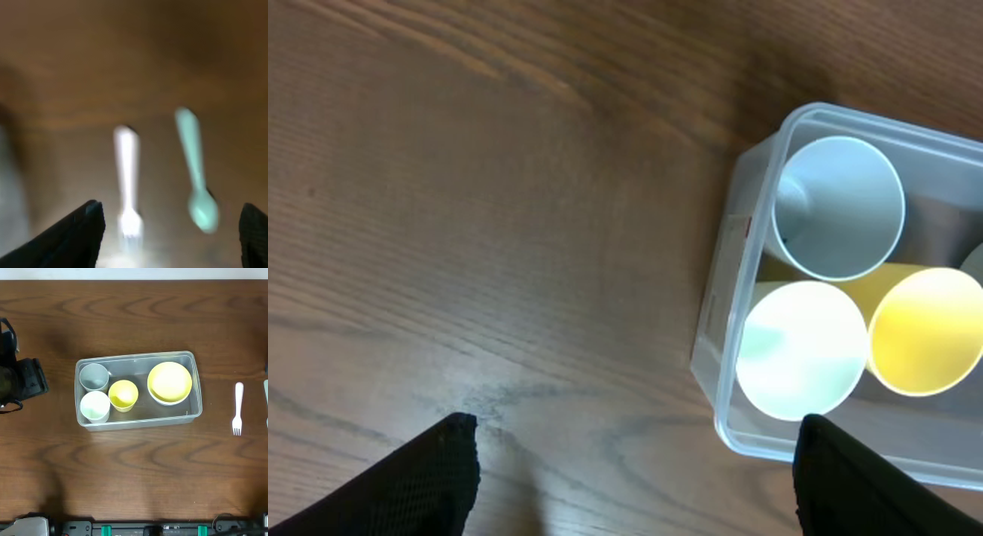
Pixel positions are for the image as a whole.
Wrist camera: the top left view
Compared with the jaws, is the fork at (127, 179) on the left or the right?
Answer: left
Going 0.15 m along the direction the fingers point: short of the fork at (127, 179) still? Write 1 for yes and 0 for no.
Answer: 1
